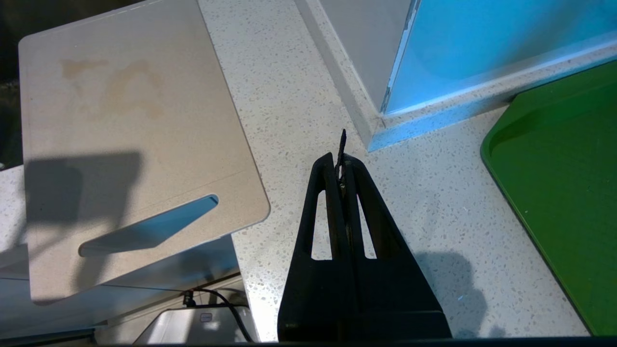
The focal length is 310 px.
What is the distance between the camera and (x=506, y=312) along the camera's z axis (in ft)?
0.95

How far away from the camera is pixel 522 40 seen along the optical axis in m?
0.29

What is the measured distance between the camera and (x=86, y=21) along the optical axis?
442mm

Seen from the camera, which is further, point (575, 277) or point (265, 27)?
point (265, 27)

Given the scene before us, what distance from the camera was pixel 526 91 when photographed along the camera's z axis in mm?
355

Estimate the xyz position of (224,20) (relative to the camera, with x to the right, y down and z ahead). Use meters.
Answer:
(-0.127, -0.233, 0.461)

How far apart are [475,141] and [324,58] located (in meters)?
0.21

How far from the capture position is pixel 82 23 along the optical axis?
44.1 cm

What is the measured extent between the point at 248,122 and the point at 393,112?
0.17m

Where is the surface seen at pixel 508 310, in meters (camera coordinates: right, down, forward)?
(0.187, 0.125, 0.289)

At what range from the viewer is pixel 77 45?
0.42 m

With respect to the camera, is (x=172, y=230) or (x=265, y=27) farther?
(x=265, y=27)

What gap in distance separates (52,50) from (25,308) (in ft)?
1.51

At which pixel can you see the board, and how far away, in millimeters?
[134, 121], 374 millimeters

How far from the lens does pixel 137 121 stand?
0.37 m

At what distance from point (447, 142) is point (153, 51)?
0.40 m

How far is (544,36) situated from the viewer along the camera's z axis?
0.30m
